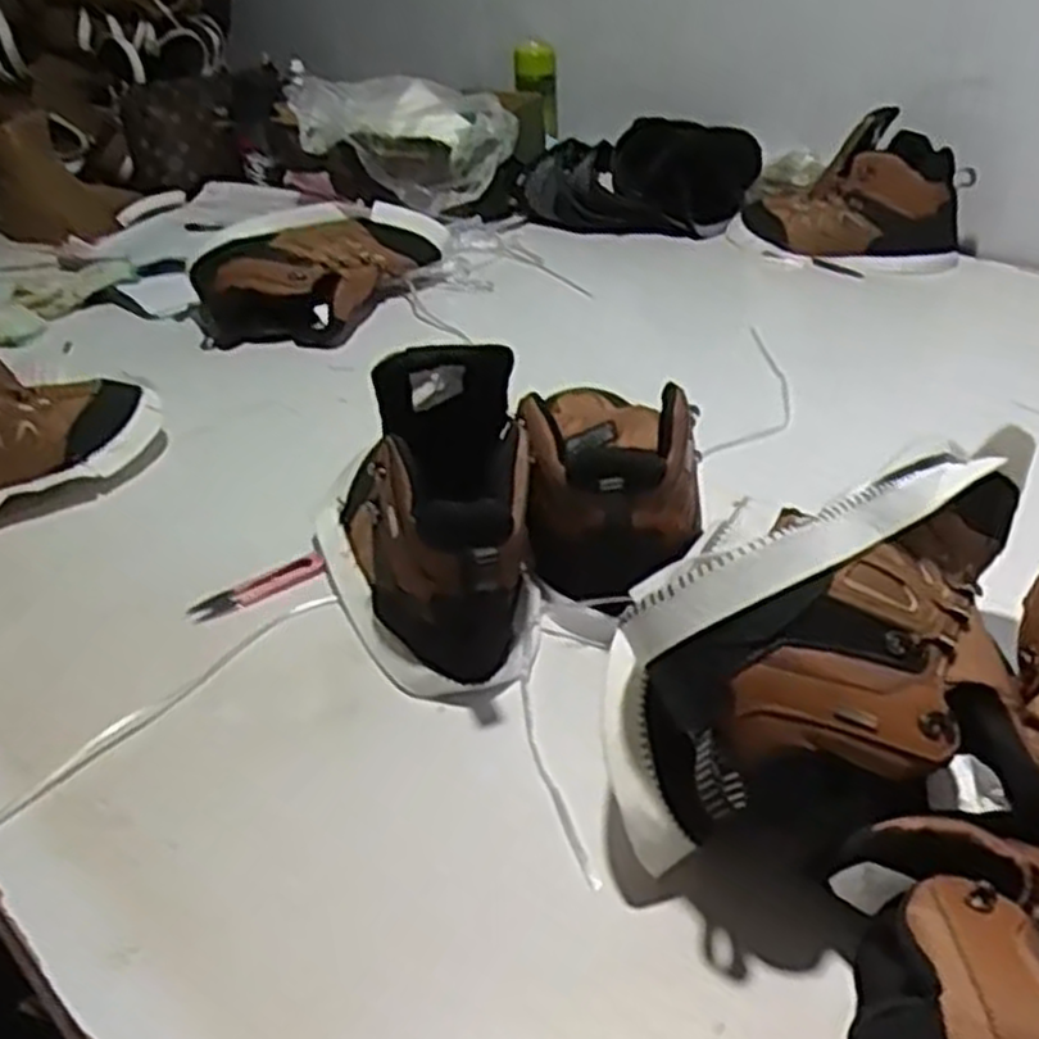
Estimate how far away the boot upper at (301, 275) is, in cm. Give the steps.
Opposite edges: (190, 263), (440, 261)
Real size ≈ 28.6 cm
Size in the image = √((440 − 190)² + (263 − 261)²) = 250 px
Focal length ≈ 1010 px
Depth = focal length × real size ÷ size in the image = 1010 × 28.6 ÷ 250 = 115.5 cm
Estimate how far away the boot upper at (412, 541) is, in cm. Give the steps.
Opposite edges: (419, 346), (428, 697)
Real size ≈ 23.5 cm
Size in the image = √((428 − 419)² + (697 − 346)²) = 351 px
Depth = focal length × real size ÷ size in the image = 1010 × 23.5 ÷ 351 = 67.6 cm
